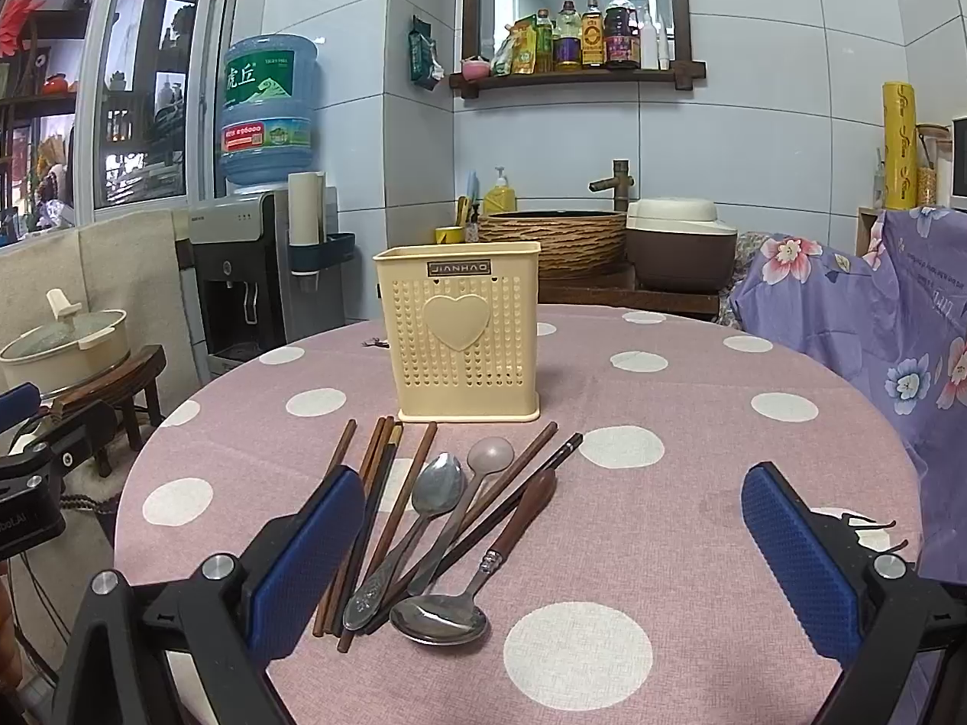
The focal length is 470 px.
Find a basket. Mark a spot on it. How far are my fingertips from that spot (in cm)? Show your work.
Where the fingertips would meet: at (555, 463), depth ≈ 12.9 cm
Basket: at (459, 338), depth ≈ 39.7 cm
Ahead = object depth - fingertip depth = 39.7 - 12.9 = 26.8 cm
Right of the fingertips ≈ -8.0 cm
Down from the fingertips ≈ -3.3 cm
Straight-line distance = √(ahead² + right² + down²) = √(26.8² + (-8.0)² + (-3.3)²) = 28.2 cm
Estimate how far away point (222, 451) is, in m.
0.34
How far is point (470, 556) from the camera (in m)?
0.26
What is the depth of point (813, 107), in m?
1.12
